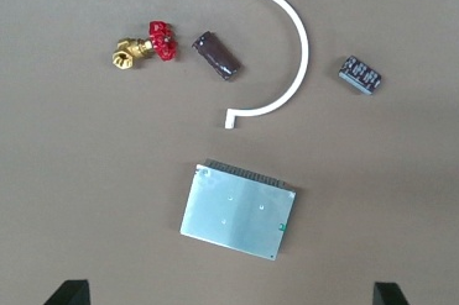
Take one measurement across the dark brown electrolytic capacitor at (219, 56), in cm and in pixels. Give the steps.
Real size ≈ 6.1 cm
Edge pixels: (201, 37), (235, 73)
Size in the image = √((235 − 201)² + (73 − 37)²) = 50 px
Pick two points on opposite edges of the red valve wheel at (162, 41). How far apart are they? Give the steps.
Real size ≈ 4.9 cm
Edge pixels: (156, 21), (169, 59)
Size in the image = √((169 − 156)² + (59 − 21)²) = 40 px
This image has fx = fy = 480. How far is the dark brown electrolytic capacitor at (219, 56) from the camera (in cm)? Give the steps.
Depth = focal length × real size / size in the image = 480 × 6.1 / 50 = 58.6 cm
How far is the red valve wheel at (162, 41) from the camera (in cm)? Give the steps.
Depth = focal length × real size / size in the image = 480 × 4.9 / 40 = 58.8 cm
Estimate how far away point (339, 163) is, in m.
0.635
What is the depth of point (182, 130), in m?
0.640
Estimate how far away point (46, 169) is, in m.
0.661
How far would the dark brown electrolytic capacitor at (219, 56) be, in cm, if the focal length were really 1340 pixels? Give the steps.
Depth = focal length × real size / size in the image = 1340 × 6.1 / 50 = 163.5 cm
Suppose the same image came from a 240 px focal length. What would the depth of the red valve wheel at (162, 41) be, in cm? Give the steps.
Depth = focal length × real size / size in the image = 240 × 4.9 / 40 = 29.4 cm
